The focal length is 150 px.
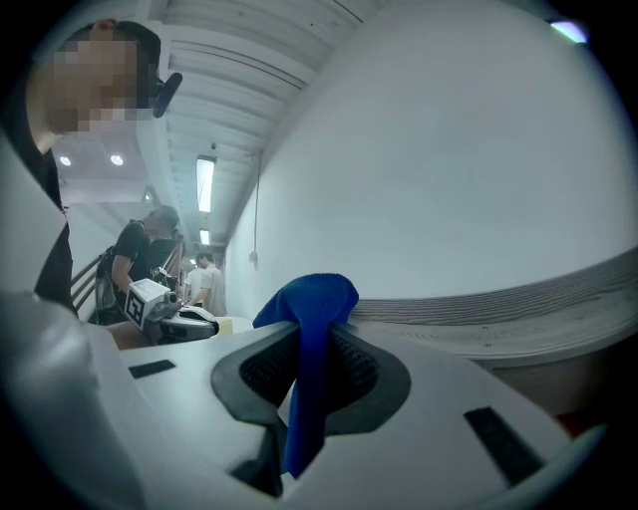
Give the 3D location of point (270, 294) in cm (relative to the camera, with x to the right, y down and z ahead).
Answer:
(-29.8, 29.9, 94.0)

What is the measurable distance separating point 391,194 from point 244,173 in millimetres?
2143

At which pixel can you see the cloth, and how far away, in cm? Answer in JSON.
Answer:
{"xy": [311, 319], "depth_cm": 9.8}

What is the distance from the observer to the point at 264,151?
1.446m

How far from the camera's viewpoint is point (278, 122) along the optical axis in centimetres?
120.3

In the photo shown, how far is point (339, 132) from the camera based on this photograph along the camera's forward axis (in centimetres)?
50.2

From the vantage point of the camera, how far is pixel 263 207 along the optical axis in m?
1.211

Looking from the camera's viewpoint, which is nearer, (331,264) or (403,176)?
(403,176)

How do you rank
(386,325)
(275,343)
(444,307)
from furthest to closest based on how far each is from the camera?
(386,325), (444,307), (275,343)

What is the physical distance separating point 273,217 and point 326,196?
548 millimetres

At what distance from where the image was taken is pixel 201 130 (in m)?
1.088

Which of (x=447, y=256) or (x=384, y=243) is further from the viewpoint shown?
(x=384, y=243)

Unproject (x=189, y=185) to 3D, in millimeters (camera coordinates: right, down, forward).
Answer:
(-1998, -1003, 1858)

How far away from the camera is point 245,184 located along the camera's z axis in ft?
6.898

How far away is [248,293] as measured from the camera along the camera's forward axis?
1419 millimetres

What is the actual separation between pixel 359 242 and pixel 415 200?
0.181 meters

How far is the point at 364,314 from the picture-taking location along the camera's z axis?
13.84 inches

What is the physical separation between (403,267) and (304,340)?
0.962 feet
